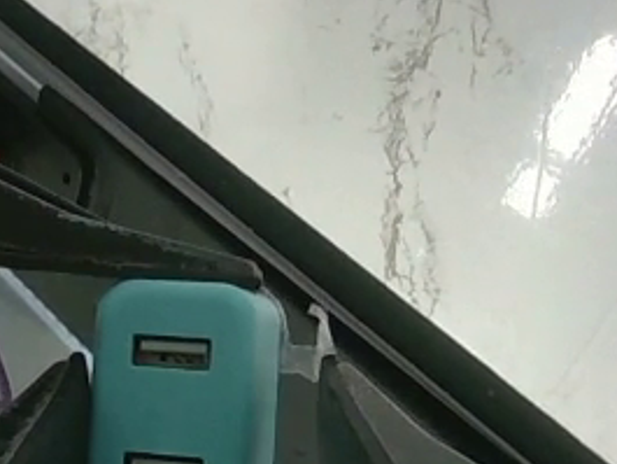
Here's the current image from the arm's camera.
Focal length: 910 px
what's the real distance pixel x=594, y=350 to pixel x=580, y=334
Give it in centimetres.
approximately 0.7 cm
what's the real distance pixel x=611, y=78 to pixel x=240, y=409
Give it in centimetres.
approximately 18.4 cm
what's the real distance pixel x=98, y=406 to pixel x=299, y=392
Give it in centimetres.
approximately 25.2 cm
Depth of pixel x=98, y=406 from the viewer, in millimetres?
approximately 138 mm
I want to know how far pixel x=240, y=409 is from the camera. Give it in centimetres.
approximately 13.8 cm
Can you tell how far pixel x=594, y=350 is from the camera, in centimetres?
approximately 30.2 cm
